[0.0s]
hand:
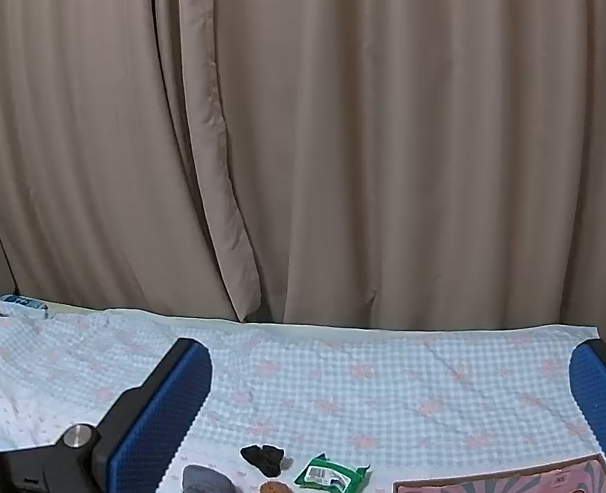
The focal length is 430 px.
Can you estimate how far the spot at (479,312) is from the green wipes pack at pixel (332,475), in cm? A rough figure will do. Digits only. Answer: 58
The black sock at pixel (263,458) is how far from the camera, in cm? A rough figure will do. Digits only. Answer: 67
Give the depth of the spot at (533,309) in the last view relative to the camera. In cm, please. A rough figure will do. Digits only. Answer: 96
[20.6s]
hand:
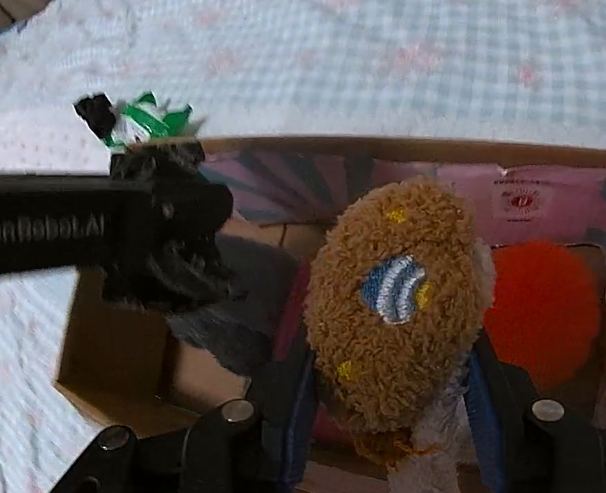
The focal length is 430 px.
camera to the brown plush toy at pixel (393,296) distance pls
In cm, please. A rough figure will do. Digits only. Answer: 9
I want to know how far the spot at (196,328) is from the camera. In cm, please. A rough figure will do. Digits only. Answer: 23
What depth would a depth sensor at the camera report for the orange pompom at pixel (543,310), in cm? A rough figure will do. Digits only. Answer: 17
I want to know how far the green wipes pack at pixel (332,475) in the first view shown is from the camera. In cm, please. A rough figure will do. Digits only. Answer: 61
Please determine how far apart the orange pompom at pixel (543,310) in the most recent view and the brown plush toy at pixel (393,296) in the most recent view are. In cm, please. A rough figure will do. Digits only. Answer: 12
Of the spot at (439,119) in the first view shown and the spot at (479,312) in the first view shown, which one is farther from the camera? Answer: spot at (479,312) in the first view shown
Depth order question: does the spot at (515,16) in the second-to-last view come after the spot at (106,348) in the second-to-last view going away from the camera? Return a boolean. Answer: false
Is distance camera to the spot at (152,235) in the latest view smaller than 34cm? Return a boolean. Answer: true
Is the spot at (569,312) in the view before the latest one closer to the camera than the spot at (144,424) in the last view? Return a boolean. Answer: false
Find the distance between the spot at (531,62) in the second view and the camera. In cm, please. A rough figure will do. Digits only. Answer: 27
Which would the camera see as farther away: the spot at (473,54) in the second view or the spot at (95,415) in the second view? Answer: spot at (473,54) in the second view
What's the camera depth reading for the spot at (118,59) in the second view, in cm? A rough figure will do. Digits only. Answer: 54
